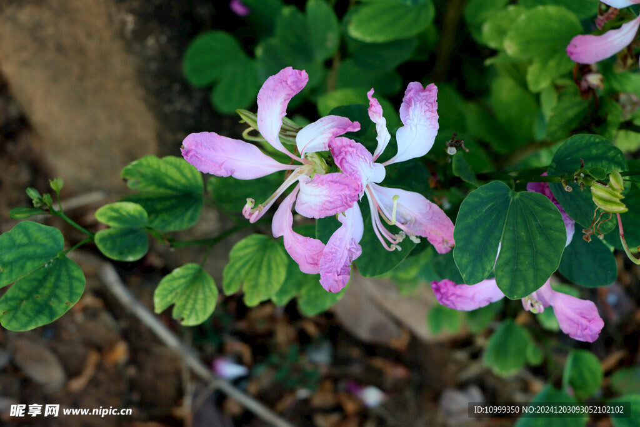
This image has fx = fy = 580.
Q: What does the pink flower at x=385, y=197 measure lengthwise, in inches? Round it.
A: 4 in
Q: More than 4.4 in wide: is that true of the green leaf at x=515, y=236?
A: no
Q: Whats the length of the pink petal at x=228, y=156
Give it in inches. Round it.
A: 2 in
Q: What depth would a depth sensor at the camera report for the pink petal at x=228, y=156, in inches? Round it.
A: 10 in
